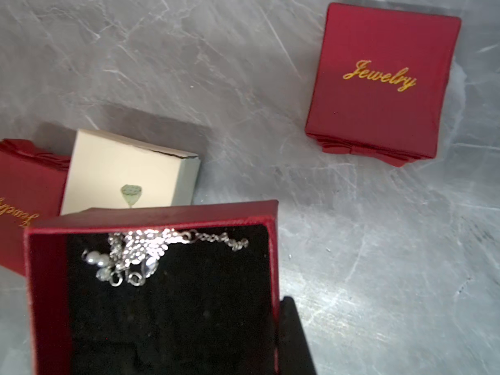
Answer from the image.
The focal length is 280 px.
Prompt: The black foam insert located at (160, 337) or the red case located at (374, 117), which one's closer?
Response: I'd say the black foam insert.

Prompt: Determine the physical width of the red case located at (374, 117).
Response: That'd be about 8.2 cm.

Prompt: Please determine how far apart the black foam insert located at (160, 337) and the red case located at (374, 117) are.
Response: Roughly 15.9 cm.

